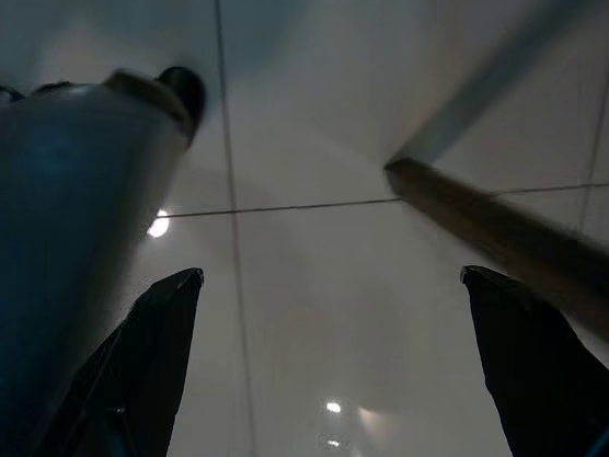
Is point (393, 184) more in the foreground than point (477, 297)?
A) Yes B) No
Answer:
B
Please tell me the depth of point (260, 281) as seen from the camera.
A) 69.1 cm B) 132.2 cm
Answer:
A
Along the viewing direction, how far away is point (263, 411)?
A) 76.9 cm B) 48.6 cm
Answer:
A
